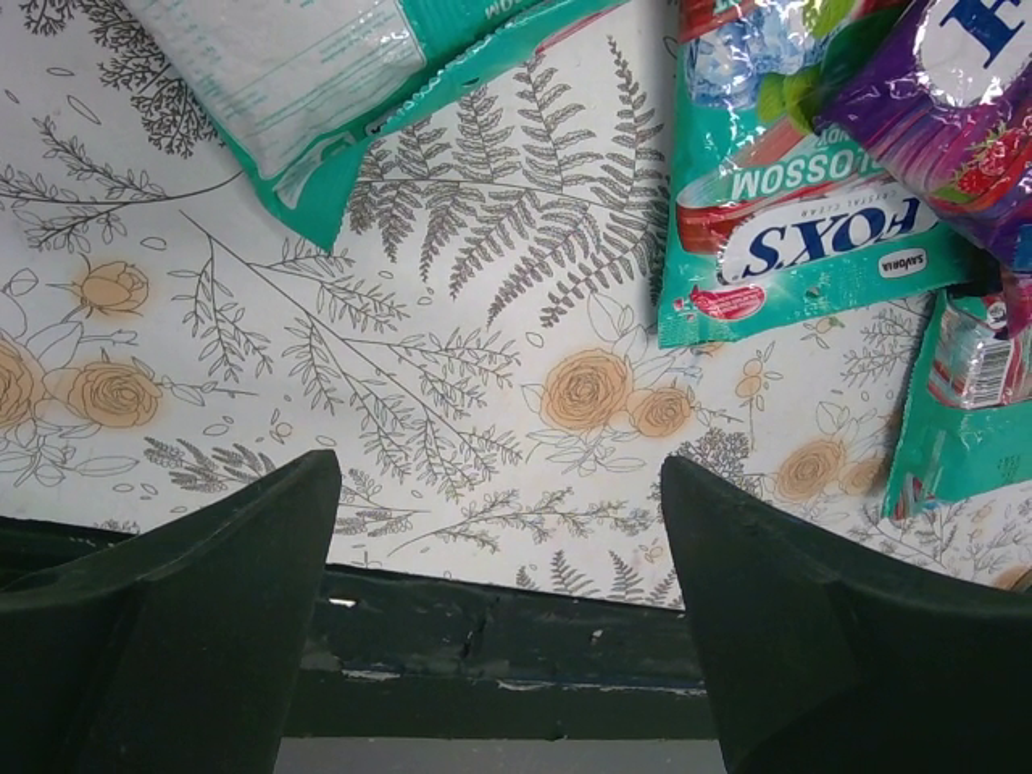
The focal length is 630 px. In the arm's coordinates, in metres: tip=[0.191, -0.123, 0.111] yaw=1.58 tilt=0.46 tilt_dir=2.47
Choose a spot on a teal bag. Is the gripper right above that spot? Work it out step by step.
Teal bag: pixel (299, 97)
Where the gripper would land: (422, 316)
Offset right in the image ≈ -0.031 m
Offset up in the image ≈ 0.074 m
Image right, in the arm's axes = (cos(yaw), sin(yaw)) = (cos(1.58), sin(1.58)) = (-0.009, 1.000)
Image up, in the arm's axes = (-sin(yaw), cos(yaw)) = (-1.000, -0.009)
Move = offset right * image right + offset up * image up = -0.031 * (-0.009, 1.000) + 0.074 * (-1.000, -0.009) = (-0.074, -0.032) m
Target = tip + move = (0.191, -0.123) + (-0.074, -0.032) = (0.117, -0.155) m
Distance to move = sqrt((-0.074)^2 + (-0.032)^2) = 0.081 m
Lined up (within 0.02 m)? 0.081 >= 0.02, so no
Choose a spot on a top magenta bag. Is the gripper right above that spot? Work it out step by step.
Top magenta bag: pixel (937, 105)
Where the gripper would land: (422, 316)
Offset right in the image ≈ 0.142 m
Offset up in the image ≈ 0.072 m
Image right, in the arm's axes = (cos(yaw), sin(yaw)) = (cos(1.58), sin(1.58)) = (-0.009, 1.000)
Image up, in the arm's axes = (-sin(yaw), cos(yaw)) = (-1.000, -0.009)
Move = offset right * image right + offset up * image up = 0.142 * (-0.009, 1.000) + 0.072 * (-1.000, -0.009) = (-0.073, 0.141) m
Target = tip + move = (0.191, -0.123) + (-0.073, 0.141) = (0.118, 0.018) m
Distance to move = sqrt((-0.073)^2 + 0.141^2) = 0.159 m
Lined up (within 0.02 m)? 0.159 >= 0.02, so no
